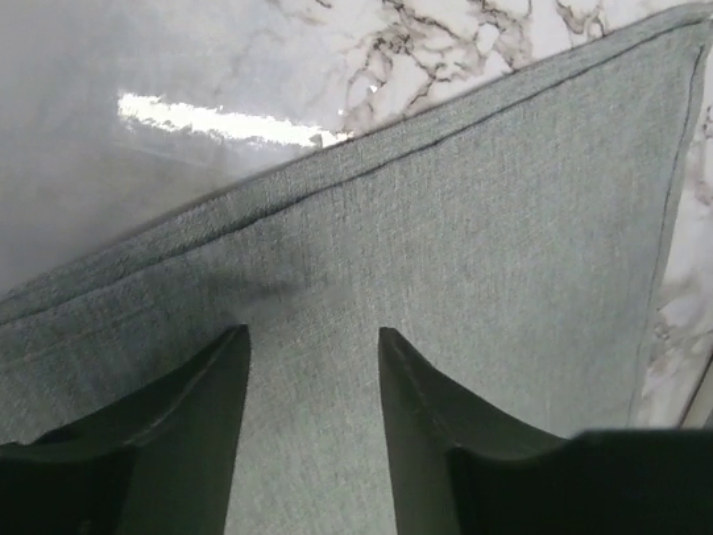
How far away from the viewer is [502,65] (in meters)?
0.184

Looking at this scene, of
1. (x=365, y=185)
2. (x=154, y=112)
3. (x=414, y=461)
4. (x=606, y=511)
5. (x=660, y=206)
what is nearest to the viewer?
(x=606, y=511)

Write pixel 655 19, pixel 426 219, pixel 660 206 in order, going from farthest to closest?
pixel 660 206, pixel 655 19, pixel 426 219

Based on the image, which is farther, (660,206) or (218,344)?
(660,206)

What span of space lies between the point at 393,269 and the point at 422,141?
45 mm

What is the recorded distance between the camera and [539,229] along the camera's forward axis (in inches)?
9.08

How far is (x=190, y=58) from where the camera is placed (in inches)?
4.70

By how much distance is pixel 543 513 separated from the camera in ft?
0.142

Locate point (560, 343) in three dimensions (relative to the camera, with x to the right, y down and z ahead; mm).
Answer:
(110, 41, 282)

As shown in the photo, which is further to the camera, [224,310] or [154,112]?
[224,310]

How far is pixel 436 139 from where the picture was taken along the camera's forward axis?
0.176 meters

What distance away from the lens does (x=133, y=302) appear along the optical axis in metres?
0.130

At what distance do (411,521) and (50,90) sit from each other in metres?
0.112

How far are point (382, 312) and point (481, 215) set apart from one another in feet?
0.183

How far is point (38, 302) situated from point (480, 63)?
0.499ft

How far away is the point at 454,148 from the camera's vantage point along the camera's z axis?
0.596 ft

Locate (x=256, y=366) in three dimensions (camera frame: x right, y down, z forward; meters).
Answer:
(-0.032, 0.031, 0.161)

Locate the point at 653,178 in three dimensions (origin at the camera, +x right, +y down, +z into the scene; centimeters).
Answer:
(15.7, -4.7, 27.9)

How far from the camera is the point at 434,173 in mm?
180

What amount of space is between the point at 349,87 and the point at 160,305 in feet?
0.265

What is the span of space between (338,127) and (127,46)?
0.061 m

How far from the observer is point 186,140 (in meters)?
0.125

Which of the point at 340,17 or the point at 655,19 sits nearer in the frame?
the point at 340,17
